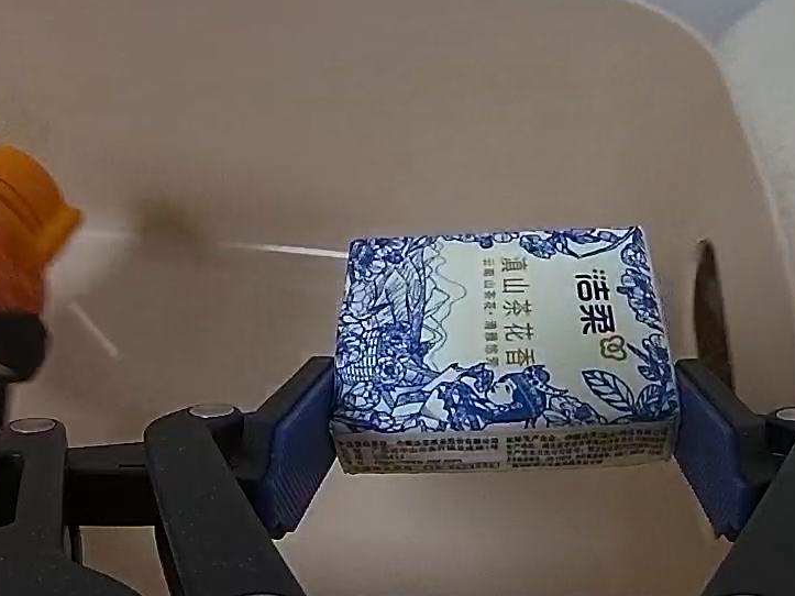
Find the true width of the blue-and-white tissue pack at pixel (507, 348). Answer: 0.055 meters.
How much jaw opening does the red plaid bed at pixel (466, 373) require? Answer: I can't find the red plaid bed in this picture.
